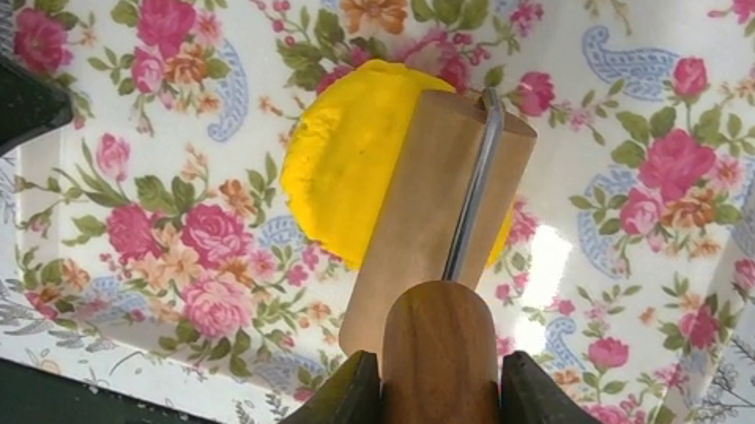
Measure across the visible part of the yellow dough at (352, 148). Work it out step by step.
True size ≈ 6.9 cm
Edges: (308, 233), (397, 65)
Size in pixels = sqrt((397 - 308)^2 + (233 - 65)^2) = 190 px
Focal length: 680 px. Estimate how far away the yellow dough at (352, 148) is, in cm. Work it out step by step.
Depth = focal length * true size / size in pixels = 680 * 6.9 / 190 = 24.7 cm
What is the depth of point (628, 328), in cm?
27.4
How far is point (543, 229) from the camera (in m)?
0.266
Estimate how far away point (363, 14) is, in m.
0.250
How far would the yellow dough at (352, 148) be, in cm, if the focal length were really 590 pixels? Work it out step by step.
Depth = focal length * true size / size in pixels = 590 * 6.9 / 190 = 21.4 cm
